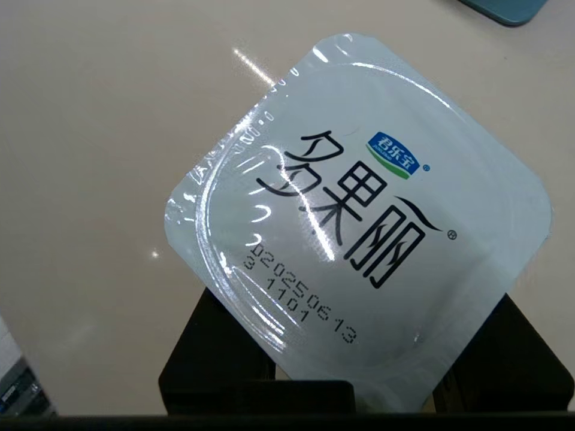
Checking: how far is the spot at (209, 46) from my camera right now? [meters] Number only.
0.253
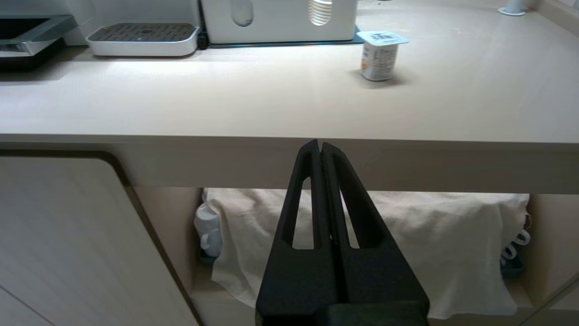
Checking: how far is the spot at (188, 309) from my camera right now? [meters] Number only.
0.764
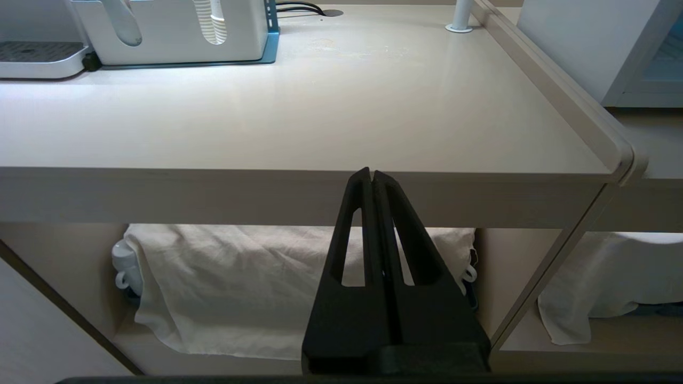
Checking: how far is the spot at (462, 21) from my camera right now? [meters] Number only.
0.725
